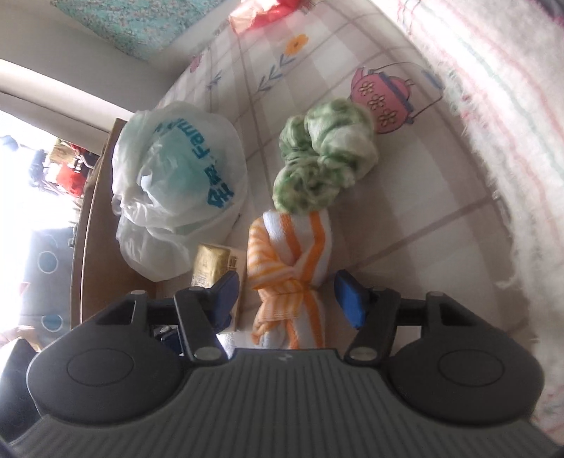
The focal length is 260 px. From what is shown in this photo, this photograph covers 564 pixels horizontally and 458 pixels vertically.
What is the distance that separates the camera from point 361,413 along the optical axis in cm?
3.9

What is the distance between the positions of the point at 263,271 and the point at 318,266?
0.092ft

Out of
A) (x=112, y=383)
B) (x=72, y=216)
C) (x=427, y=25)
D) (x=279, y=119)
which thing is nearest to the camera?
(x=112, y=383)

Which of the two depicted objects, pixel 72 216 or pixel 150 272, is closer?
pixel 150 272

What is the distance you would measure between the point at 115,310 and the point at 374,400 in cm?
8.0

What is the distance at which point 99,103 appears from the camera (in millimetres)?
1243

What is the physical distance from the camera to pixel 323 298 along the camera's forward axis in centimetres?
16.4

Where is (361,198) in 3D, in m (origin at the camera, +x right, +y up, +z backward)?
(0.048, 0.011, -0.166)

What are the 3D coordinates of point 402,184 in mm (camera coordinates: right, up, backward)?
(70, 19, -148)

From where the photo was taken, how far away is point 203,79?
44.3 centimetres

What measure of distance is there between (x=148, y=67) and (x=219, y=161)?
198.5 centimetres

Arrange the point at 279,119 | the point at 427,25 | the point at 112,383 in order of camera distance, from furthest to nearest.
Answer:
the point at 279,119
the point at 427,25
the point at 112,383

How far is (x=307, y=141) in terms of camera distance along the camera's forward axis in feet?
0.588

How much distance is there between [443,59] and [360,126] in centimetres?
7.2

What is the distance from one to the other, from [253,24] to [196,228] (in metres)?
0.325

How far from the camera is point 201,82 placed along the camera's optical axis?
0.445 m

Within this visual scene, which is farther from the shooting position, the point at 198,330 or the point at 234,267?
the point at 234,267

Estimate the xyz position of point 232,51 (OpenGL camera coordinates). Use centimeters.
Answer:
(-9.4, 28.7, -39.1)

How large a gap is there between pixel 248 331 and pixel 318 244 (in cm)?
12.0

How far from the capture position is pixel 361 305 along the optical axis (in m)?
0.090

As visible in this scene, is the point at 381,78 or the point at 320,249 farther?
the point at 381,78

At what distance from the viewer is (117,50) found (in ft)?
4.532

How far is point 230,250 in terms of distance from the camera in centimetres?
20.7
